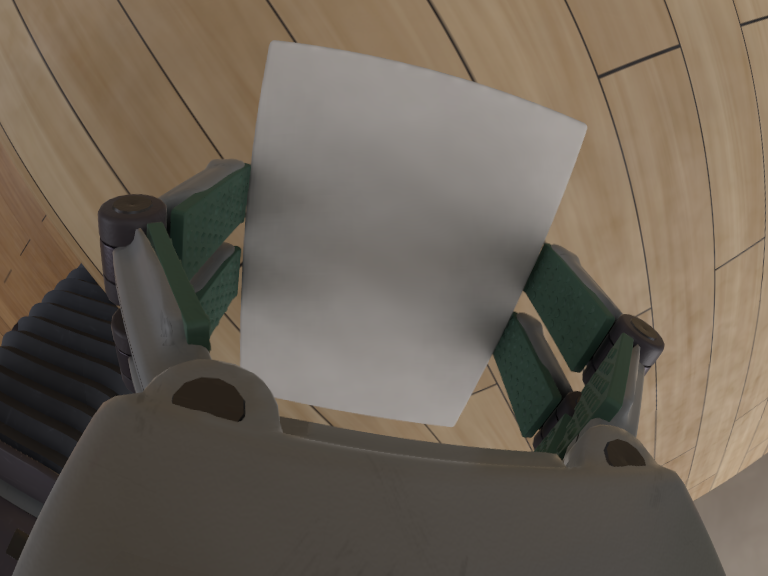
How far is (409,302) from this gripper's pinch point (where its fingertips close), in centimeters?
1.5

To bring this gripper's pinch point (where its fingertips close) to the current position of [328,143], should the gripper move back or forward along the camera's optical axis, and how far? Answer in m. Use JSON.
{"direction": "back", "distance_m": 0.021}

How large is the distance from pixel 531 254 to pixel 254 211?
9.4 centimetres

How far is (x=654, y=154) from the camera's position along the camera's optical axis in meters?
0.28

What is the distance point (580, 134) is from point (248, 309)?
130 mm

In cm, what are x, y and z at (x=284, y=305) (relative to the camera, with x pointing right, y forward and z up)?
(-3.6, 13.8, -0.6)

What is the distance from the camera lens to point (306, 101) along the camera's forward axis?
10.2 cm

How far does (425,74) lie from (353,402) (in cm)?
13.0

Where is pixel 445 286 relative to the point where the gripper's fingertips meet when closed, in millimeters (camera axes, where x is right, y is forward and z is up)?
(20, 4, -4)

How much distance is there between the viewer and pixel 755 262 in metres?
0.33

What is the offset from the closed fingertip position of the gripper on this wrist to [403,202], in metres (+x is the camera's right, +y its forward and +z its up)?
(0.005, -0.011, 0.022)

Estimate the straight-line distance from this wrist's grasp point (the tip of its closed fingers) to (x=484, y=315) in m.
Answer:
0.04

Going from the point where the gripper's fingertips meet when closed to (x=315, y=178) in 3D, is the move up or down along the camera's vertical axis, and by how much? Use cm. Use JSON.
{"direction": "up", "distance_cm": 2.9}

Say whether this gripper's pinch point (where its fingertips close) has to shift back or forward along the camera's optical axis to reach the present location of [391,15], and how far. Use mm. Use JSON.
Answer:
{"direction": "forward", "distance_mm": 102}

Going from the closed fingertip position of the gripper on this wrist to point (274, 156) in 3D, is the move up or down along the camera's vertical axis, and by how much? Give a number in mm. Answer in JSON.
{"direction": "up", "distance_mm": 36}

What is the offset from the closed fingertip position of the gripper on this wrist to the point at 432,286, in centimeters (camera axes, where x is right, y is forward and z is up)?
(1.6, 0.4, -0.4)

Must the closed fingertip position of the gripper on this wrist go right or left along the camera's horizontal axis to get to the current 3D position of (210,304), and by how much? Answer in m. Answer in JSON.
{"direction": "left", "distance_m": 0.053}

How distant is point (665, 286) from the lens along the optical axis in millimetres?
350

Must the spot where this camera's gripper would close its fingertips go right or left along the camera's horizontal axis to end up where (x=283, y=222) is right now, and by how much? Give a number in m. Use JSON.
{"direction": "left", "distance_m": 0.033}

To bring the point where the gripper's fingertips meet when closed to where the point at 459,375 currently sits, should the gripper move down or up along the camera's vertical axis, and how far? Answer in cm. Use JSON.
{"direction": "down", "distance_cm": 4.0}
